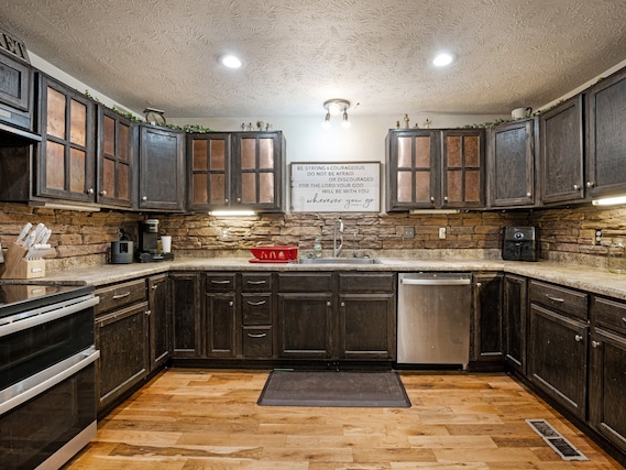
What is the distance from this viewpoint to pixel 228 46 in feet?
7.88

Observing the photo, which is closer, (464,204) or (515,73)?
(515,73)

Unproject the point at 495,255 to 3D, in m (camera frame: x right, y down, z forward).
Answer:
(1.94, 0.22, 3.63)

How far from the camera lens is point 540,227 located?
3.48 m

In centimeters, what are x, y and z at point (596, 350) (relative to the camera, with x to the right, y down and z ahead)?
(163, 66, 194)

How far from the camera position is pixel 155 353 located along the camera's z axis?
116 inches

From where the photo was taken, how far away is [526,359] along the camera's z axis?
266 cm

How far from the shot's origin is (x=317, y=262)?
3.56 meters

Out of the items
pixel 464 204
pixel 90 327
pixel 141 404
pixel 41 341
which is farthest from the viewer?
pixel 464 204

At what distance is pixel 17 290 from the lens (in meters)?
1.98

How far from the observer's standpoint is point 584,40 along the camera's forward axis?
7.28ft

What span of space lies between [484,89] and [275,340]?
2877 mm

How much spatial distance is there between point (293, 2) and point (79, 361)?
90.7 inches

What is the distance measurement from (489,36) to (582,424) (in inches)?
98.9

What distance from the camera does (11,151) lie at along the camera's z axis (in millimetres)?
2264

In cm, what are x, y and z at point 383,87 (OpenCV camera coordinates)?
(61, -127, 300)

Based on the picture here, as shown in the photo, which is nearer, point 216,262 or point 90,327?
point 90,327

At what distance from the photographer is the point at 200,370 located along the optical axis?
3189 mm

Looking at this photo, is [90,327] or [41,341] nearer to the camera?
[41,341]

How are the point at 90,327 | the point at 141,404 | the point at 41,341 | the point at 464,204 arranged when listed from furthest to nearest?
the point at 464,204, the point at 141,404, the point at 90,327, the point at 41,341

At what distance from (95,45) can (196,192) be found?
1433 mm

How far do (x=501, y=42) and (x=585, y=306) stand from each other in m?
1.77

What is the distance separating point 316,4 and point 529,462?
9.09 ft
